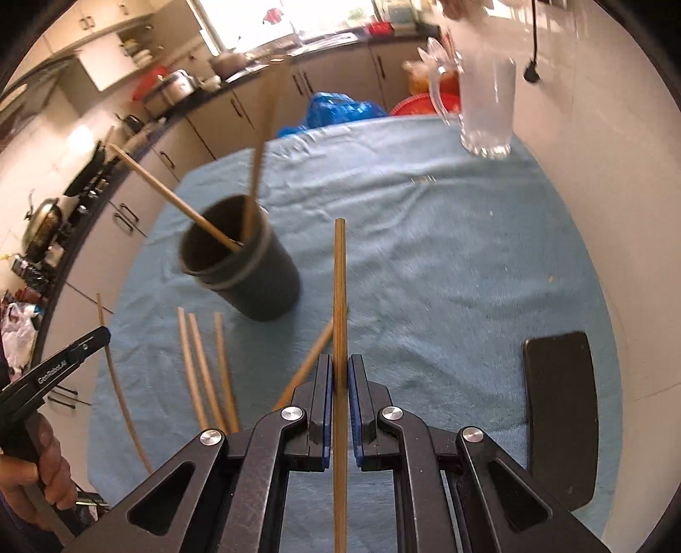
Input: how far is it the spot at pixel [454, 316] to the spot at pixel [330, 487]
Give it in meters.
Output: It's about 0.174 m.
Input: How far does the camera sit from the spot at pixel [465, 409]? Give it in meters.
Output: It's about 0.169 m away.
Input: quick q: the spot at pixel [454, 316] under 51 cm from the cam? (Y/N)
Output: Y.
